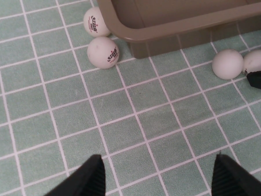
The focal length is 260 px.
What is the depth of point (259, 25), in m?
0.373
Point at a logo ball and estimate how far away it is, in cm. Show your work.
Location: (103, 52)
Edges: (86, 52), (119, 52)
Size in the image = 119 - 86 = 33 px
Actual size ~ 4.1 cm
Distance from the camera = focal length * actual size / size in the image = 260 * 4.1 / 33 = 32.3 cm
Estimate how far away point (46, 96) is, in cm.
32.5
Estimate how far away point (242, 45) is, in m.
0.387
